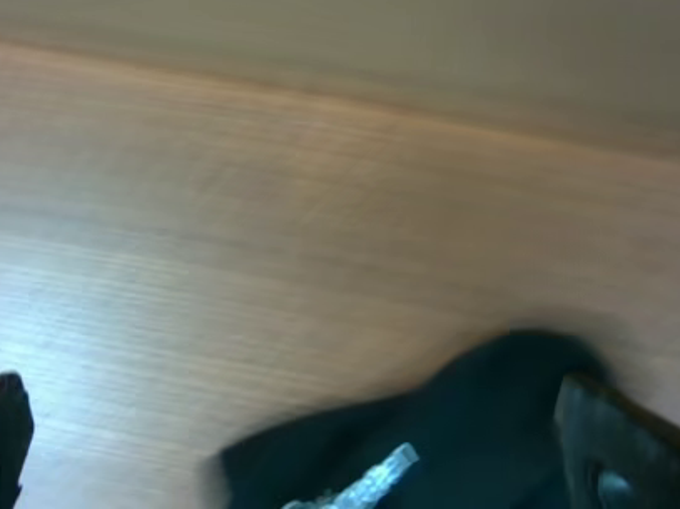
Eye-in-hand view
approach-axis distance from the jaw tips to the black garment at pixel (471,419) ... 3.1 inches
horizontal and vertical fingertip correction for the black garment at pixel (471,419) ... 2.7 inches right, 3.6 inches down
